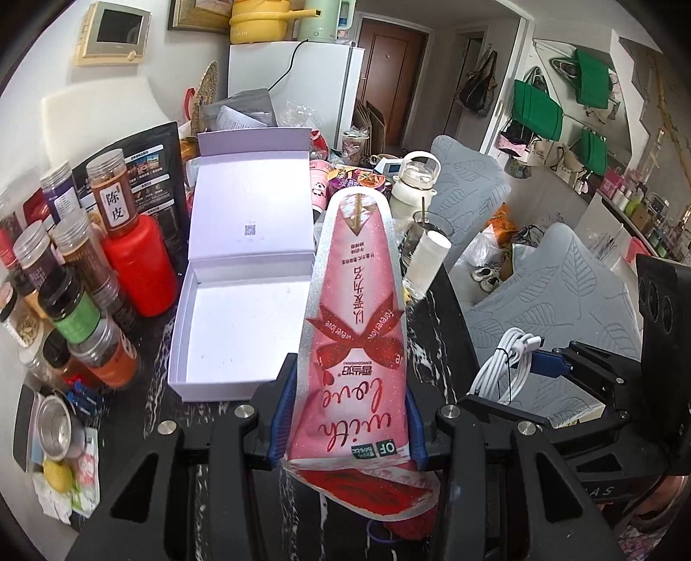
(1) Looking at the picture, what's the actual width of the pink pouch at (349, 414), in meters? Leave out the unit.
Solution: 0.039
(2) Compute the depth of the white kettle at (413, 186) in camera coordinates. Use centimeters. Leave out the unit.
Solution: 54.9
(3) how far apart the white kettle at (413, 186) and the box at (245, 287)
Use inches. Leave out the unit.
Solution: 16.3
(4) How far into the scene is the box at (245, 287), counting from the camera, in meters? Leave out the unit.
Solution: 0.437
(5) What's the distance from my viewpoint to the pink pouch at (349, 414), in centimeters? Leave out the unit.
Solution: 8.3
